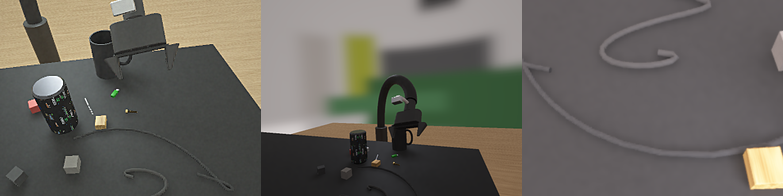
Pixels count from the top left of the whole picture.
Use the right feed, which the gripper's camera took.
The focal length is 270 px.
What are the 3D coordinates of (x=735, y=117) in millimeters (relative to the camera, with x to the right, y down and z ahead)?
(71, 18, 251)

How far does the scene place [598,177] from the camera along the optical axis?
0.231 meters

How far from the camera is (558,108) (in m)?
0.265

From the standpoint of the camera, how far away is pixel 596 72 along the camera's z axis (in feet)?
0.956

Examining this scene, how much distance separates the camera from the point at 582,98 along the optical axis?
0.904ft

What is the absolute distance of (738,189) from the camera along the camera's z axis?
0.218m

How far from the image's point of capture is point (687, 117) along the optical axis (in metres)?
0.254

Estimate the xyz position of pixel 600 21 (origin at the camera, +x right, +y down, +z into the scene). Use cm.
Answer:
(-6.4, -9.1, 33.0)

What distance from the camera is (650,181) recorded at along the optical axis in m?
0.226

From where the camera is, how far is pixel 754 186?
211 mm
